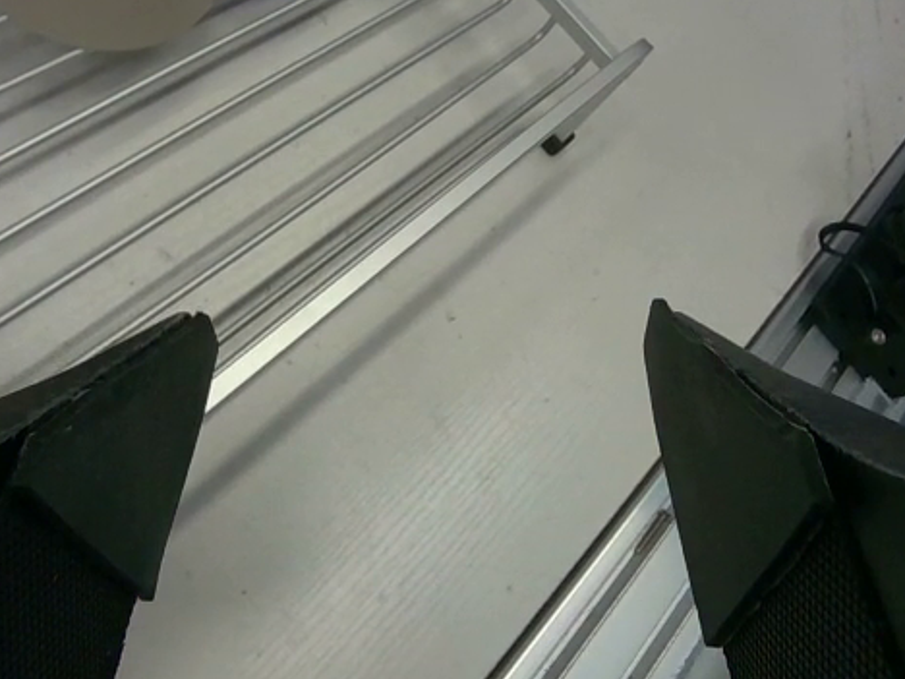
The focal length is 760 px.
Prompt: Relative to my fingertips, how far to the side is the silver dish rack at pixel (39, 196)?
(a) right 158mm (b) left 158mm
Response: b

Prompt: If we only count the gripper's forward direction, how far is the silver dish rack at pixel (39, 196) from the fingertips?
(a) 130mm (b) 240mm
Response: a

